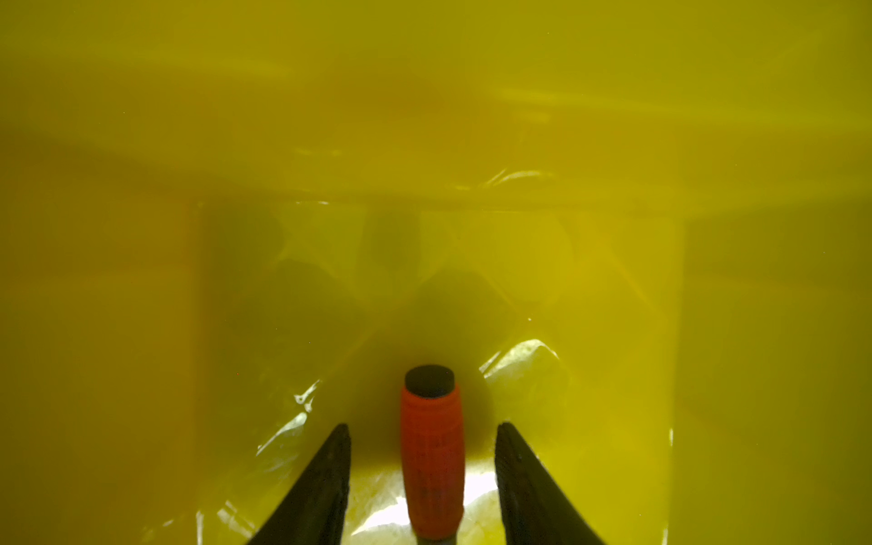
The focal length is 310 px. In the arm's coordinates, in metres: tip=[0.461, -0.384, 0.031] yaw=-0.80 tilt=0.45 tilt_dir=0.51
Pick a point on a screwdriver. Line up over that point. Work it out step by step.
Screwdriver: at (432, 453)
Going straight down, the gripper lands at: (425, 444)
Gap right in the image ≈ 0.001 m
Gap up in the image ≈ 0.004 m
Image right, in the arm's axes = (cos(yaw), sin(yaw)) = (cos(-0.80), sin(-0.80)) = (0.697, -0.717)
Image up, in the arm's axes = (-sin(yaw), cos(yaw)) = (0.717, 0.697)
Move = gap right × image right + gap up × image up = 0.001 × (0.697, -0.717) + 0.004 × (0.717, 0.697) = (0.004, 0.002) m
Target = tip + move = (0.461, -0.384) + (0.004, 0.002) = (0.465, -0.382) m
Distance to move = √(0.004² + 0.002²) = 0.004 m
Lined up before moving (within 0.02 m)? 0.004 < 0.02, so yes
